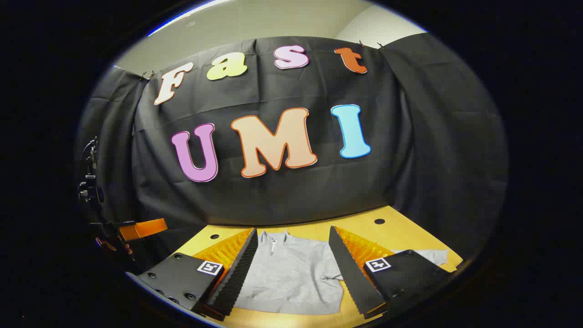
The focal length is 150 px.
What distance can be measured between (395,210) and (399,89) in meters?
0.93

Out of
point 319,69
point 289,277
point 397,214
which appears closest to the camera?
point 289,277

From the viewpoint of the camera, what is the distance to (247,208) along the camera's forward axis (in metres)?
0.70

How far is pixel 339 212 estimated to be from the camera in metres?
0.69

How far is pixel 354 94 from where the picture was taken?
0.68 metres

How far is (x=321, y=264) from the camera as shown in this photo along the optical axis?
0.37 metres

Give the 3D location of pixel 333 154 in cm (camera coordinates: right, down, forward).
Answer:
(19.8, -7.1, 67.3)

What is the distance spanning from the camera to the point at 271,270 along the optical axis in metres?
0.37

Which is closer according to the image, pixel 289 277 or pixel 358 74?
pixel 289 277

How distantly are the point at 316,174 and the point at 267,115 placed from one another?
1.295 feet

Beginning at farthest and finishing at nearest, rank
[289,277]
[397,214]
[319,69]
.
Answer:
1. [319,69]
2. [397,214]
3. [289,277]

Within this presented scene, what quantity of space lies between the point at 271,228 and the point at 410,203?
2.888ft

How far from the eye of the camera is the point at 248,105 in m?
0.64

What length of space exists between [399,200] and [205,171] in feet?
3.61

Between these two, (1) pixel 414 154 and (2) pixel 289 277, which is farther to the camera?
(1) pixel 414 154

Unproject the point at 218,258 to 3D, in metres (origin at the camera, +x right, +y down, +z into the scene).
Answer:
(-0.055, 0.077, 0.080)

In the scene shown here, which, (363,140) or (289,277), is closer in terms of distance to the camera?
(289,277)

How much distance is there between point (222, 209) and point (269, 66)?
948 millimetres

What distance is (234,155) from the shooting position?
657 mm

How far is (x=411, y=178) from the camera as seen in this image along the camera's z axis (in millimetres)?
682

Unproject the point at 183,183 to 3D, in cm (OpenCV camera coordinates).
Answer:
(-58.2, 9.7, 62.1)

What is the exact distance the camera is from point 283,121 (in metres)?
0.65

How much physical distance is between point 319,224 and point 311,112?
0.63 metres
